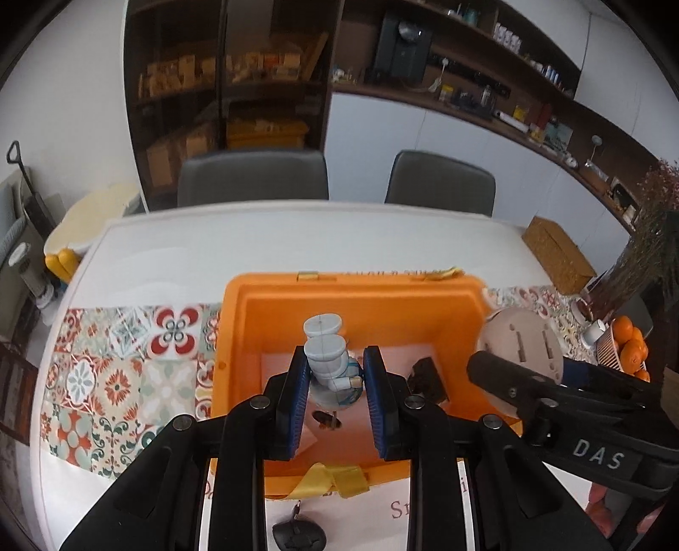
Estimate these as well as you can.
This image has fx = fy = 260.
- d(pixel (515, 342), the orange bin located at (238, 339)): 8 inches
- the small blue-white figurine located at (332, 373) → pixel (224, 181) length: 23 inches
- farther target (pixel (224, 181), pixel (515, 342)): pixel (224, 181)
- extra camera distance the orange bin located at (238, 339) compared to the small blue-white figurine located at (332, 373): 4 inches
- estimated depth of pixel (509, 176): 45 inches
